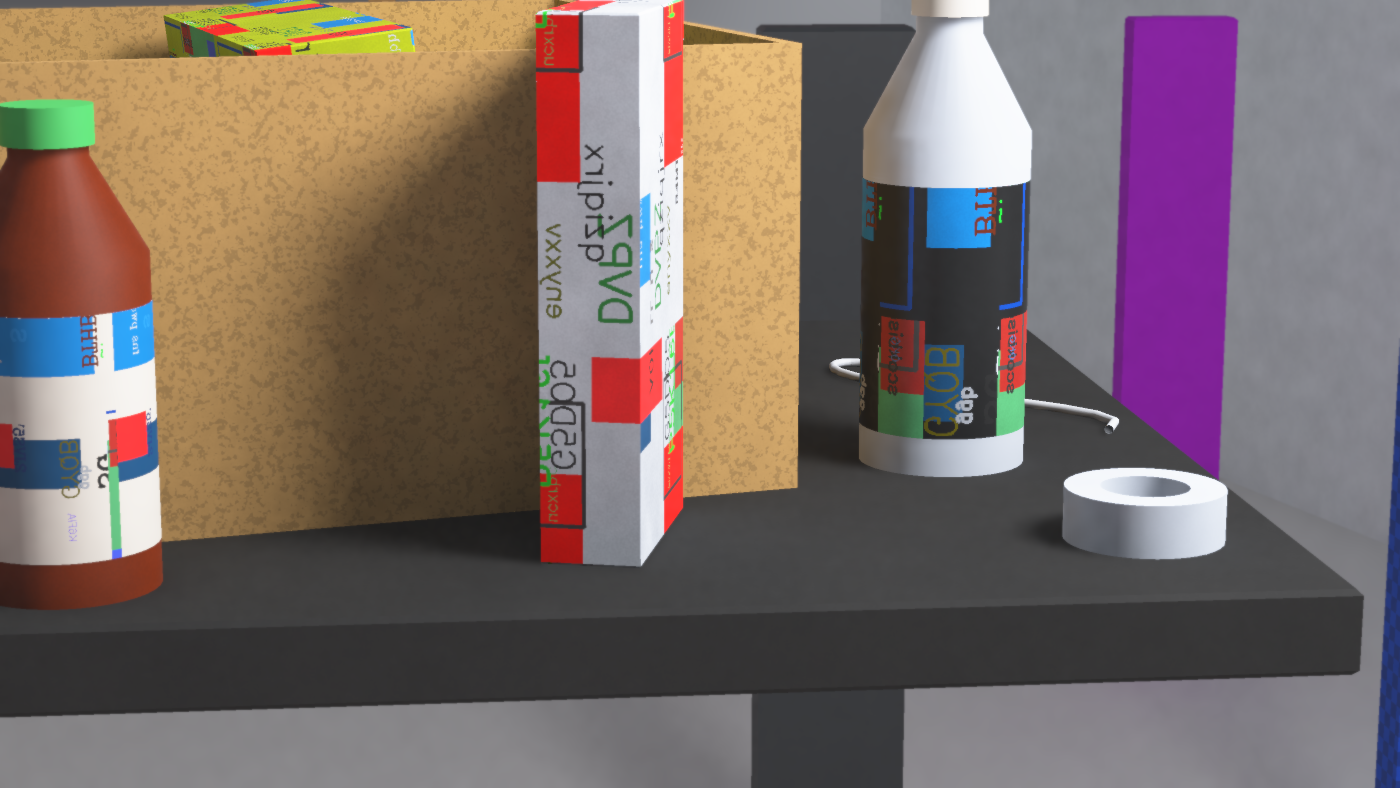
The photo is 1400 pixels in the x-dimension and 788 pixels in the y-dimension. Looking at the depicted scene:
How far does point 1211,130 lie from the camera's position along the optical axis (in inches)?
141.83

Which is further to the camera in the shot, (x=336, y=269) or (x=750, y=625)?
(x=336, y=269)

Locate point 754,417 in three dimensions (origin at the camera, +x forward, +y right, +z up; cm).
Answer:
(102.5, 2.1, -0.9)

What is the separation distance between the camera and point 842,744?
106.22 inches

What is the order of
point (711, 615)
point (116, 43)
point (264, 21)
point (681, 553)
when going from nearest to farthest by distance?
point (711, 615)
point (681, 553)
point (264, 21)
point (116, 43)

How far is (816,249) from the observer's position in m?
2.593

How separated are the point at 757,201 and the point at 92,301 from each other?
0.267 meters

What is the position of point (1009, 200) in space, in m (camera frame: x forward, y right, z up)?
(1.041, 0.120, 0.075)

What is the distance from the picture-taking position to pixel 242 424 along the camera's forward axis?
95.7 cm

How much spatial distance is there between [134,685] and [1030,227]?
4.640 m

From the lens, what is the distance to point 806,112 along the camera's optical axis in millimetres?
2565

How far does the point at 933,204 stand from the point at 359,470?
242mm

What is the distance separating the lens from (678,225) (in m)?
0.971

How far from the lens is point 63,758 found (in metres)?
3.330

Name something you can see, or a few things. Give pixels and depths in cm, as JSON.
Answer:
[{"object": "box", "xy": [610, 277], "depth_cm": 90.2}]

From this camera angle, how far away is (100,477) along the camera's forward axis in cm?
86.7

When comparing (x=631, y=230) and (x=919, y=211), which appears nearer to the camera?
(x=631, y=230)

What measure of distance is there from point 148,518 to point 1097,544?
12.81 inches
